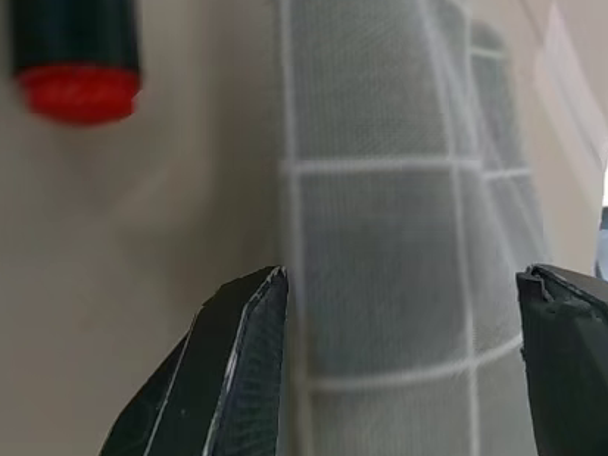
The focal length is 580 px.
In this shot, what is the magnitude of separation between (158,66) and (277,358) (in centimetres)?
5.8

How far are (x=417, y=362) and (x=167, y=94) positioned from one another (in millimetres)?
69

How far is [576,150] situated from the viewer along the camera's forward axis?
31.4 centimetres

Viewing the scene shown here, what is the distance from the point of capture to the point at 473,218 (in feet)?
0.403

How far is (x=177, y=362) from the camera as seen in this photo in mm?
71

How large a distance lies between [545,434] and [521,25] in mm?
232

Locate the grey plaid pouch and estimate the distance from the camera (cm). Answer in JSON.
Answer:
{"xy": [384, 172], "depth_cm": 11.2}

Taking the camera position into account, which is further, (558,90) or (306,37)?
(558,90)

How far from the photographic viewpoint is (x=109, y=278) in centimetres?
10.1

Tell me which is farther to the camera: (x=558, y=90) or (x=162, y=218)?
(x=558, y=90)

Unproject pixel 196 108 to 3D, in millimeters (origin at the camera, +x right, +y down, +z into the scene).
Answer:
(-20, -22, 110)

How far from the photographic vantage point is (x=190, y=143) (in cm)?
10.9

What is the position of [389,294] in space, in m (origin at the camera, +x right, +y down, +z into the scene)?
(0.016, 0.013, 0.109)

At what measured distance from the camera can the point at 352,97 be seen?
0.367ft

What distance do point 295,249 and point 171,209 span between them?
0.023 meters

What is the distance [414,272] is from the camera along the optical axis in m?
0.112

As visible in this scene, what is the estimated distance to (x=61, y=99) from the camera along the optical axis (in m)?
0.097
